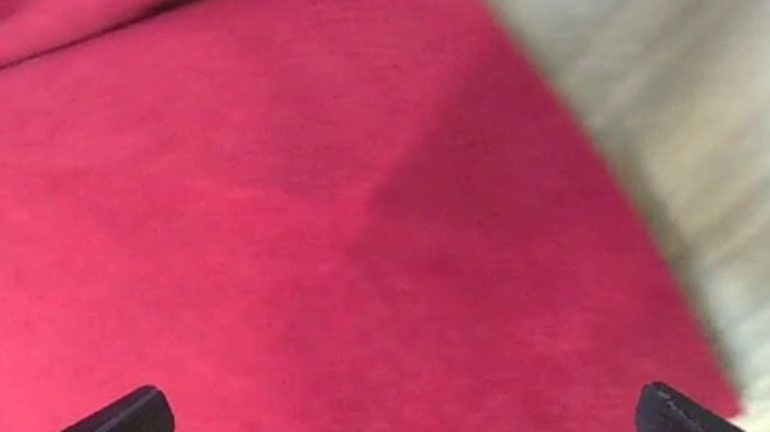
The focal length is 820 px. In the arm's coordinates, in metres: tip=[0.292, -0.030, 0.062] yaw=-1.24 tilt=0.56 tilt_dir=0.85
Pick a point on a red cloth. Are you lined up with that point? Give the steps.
Red cloth: at (289, 198)
Where the gripper would land: (465, 306)
Error right in the picture ≈ -0.042 m
Error up in the picture ≈ 0.024 m
Picture right, in the arm's axes = (cos(yaw), sin(yaw)) = (cos(-1.24), sin(-1.24)) = (0.325, -0.946)
Picture up, in the arm's axes = (-sin(yaw), cos(yaw)) = (0.946, 0.325)
Move = error right * picture right + error up * picture up = -0.042 * (0.325, -0.946) + 0.024 * (0.946, 0.325) = (0.009, 0.048) m
Goal = tip + move = (0.292, -0.030) + (0.009, 0.048) = (0.301, 0.018) m
Distance to move = sqrt(0.009^2 + 0.048^2) = 0.049 m
Lined up (within 0.02 m)? 0.049 >= 0.02, so no
